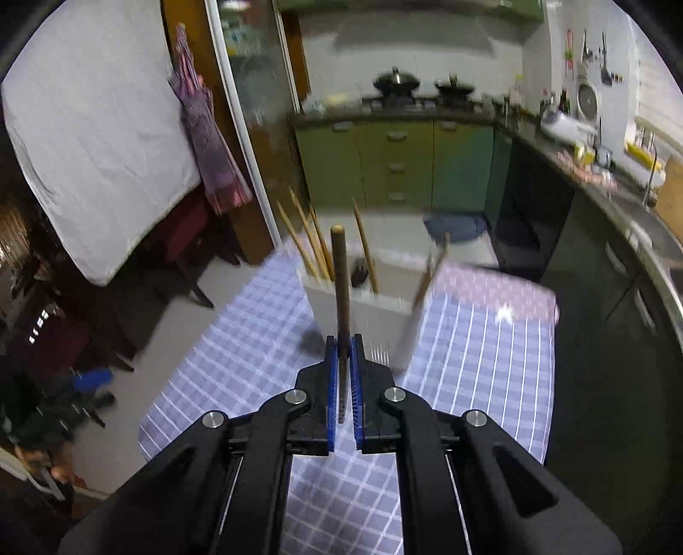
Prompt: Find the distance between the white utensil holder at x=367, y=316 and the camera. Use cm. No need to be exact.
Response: 28

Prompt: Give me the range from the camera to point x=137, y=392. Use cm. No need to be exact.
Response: 113

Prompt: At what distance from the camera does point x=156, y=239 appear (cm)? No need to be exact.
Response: 115

